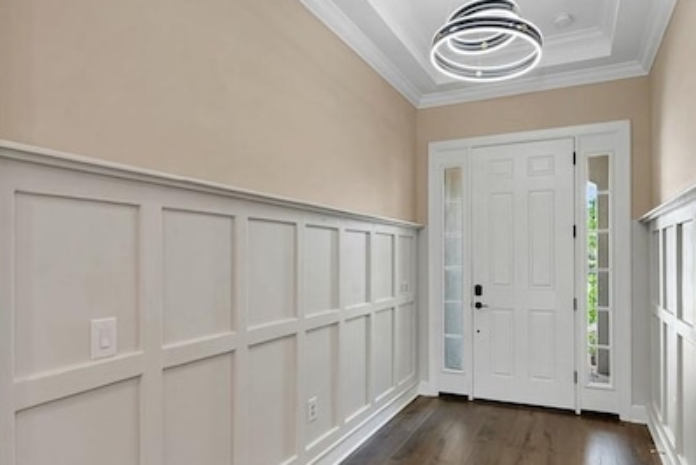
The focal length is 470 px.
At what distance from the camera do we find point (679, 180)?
2550 millimetres

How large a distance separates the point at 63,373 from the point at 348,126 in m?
2.36

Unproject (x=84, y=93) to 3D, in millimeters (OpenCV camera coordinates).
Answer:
(-824, -428, 1621)

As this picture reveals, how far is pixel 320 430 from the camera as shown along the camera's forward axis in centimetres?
273

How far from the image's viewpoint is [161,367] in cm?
175

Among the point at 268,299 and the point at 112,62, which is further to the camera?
the point at 268,299

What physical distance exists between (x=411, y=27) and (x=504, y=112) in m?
1.18

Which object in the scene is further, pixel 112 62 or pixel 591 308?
pixel 591 308

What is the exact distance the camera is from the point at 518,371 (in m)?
3.93

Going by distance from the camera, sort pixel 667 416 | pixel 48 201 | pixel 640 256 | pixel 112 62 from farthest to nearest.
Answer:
pixel 640 256
pixel 667 416
pixel 112 62
pixel 48 201

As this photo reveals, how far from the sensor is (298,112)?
2.74m

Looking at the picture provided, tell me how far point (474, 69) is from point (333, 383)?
2.02 m

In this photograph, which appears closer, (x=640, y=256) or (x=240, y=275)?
(x=240, y=275)

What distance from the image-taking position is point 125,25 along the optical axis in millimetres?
1788

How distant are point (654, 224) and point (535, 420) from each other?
67.2 inches

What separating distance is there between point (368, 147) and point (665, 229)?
2.05 metres

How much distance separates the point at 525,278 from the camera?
396 cm

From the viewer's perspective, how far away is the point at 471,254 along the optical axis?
4203 mm

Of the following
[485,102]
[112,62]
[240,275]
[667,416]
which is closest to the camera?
[112,62]

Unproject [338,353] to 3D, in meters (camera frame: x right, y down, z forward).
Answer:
(-0.05, 0.78, 2.94)

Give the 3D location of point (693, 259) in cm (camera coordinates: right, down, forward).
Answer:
(162, 13, 211)

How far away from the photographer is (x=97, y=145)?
5.38 feet

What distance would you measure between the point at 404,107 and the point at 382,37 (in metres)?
0.94
